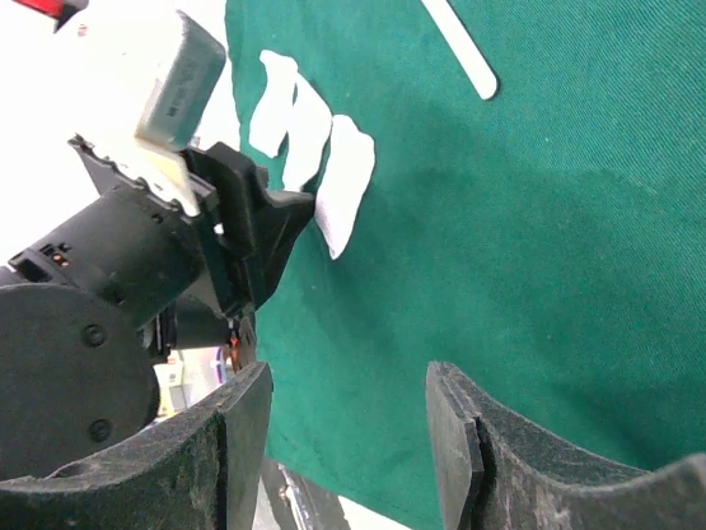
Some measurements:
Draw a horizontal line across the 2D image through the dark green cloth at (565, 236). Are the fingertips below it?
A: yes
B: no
A
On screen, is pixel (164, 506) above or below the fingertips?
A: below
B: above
A
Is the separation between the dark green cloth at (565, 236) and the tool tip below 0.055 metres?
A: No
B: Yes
A
